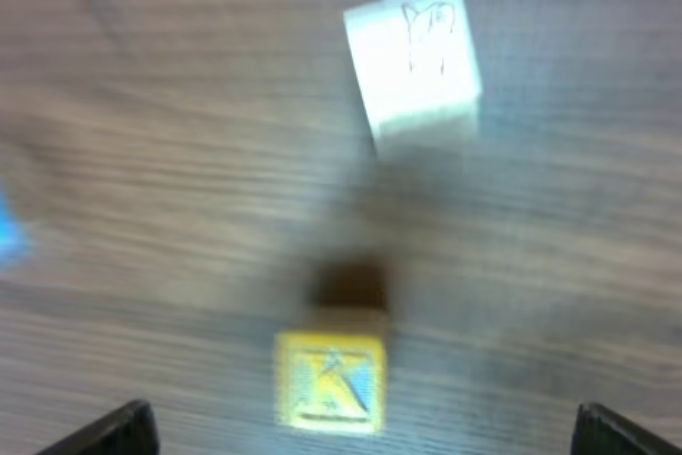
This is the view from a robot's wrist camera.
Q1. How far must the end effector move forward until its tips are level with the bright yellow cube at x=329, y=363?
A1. roughly 1.4 in

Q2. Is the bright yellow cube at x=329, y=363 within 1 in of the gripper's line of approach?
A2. yes

